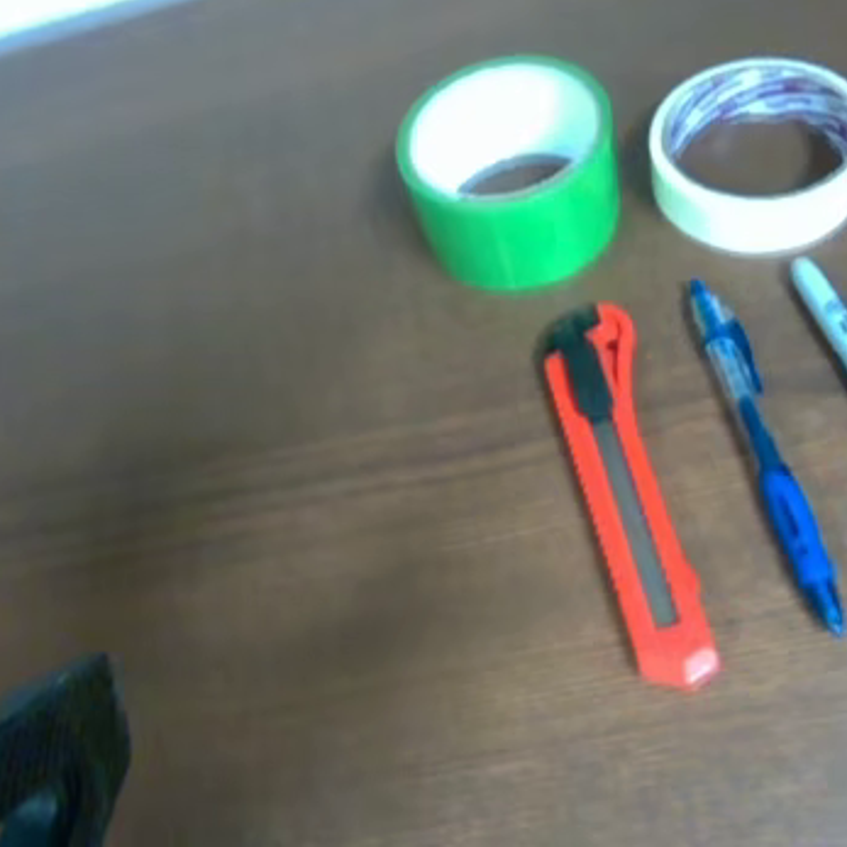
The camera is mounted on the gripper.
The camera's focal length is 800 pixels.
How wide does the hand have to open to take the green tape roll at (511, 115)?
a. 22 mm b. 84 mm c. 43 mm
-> b
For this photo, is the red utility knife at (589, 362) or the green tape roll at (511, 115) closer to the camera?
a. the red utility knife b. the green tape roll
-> a
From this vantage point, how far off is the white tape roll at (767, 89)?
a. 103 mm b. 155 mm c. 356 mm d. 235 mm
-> c
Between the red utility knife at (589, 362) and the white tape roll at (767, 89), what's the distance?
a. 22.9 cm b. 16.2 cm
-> b
